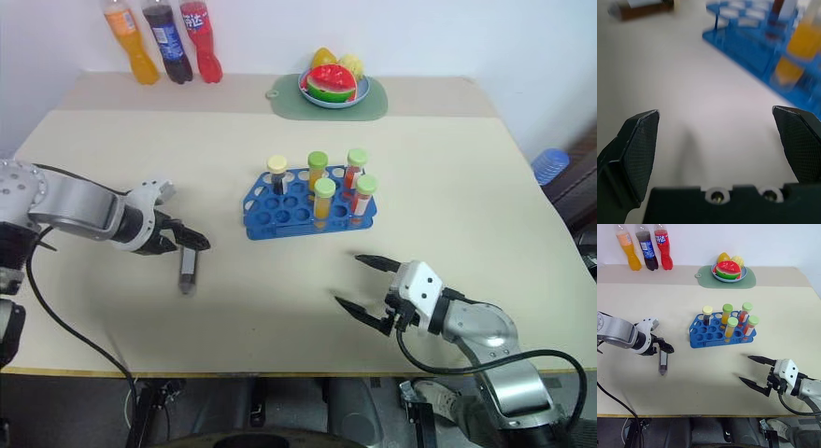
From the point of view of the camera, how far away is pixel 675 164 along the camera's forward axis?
140mm

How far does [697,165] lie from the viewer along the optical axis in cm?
14.3

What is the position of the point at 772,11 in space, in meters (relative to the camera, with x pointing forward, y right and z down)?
(0.249, 0.085, -0.134)

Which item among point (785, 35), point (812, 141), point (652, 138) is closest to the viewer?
point (812, 141)

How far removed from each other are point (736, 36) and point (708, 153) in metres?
0.149

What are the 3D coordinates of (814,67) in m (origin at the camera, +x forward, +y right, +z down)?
(0.185, 0.103, -0.044)

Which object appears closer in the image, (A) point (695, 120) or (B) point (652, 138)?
(B) point (652, 138)

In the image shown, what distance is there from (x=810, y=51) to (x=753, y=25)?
3.03 inches

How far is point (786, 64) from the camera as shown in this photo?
0.654 feet

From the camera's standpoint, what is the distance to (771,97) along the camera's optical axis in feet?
0.689

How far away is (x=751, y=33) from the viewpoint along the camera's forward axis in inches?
8.26

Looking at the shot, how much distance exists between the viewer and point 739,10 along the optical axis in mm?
249

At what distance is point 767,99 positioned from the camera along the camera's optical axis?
206 millimetres

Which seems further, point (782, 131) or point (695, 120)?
point (695, 120)

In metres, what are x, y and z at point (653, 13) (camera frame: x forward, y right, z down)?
(0.296, -0.090, -0.160)

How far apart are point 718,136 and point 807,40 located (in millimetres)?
122

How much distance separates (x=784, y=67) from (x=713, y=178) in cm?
14.1

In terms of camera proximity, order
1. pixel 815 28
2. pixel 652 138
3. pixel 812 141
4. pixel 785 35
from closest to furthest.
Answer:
pixel 812 141, pixel 652 138, pixel 815 28, pixel 785 35

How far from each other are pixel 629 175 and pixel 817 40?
0.620ft

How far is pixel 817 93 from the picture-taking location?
0.192m

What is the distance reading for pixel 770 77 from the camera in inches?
8.57

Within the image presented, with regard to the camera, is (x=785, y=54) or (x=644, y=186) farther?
(x=785, y=54)

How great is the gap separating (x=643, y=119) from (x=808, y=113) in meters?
0.072
